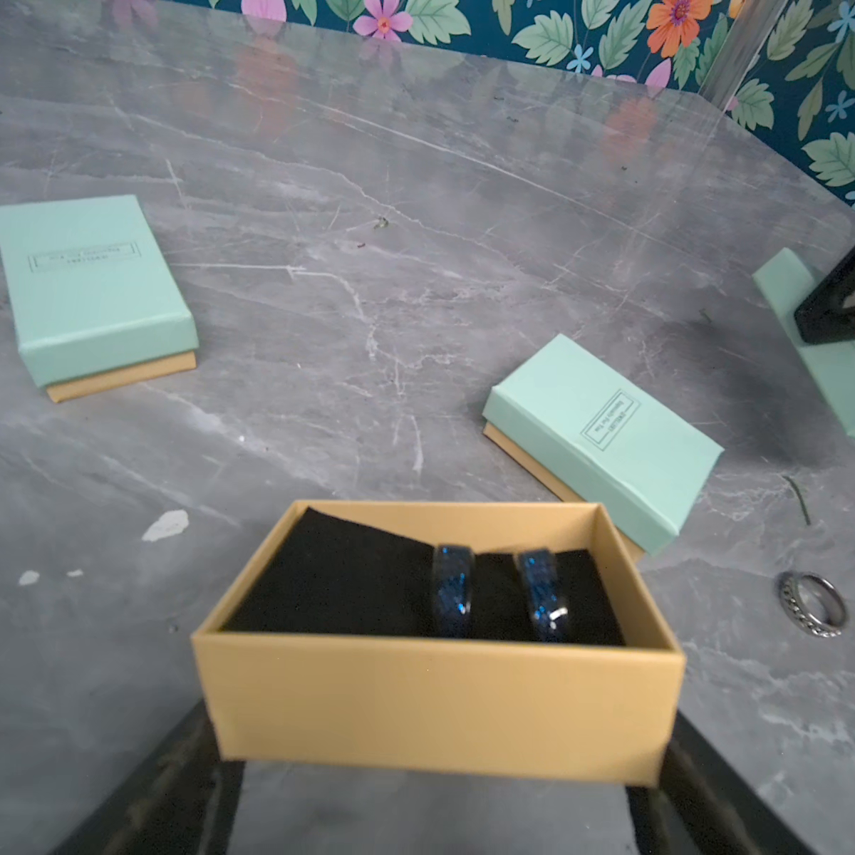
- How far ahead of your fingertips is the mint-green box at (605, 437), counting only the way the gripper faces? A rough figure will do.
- The mint-green box at (605, 437): 9 centimeters.
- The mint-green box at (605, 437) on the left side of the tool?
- no
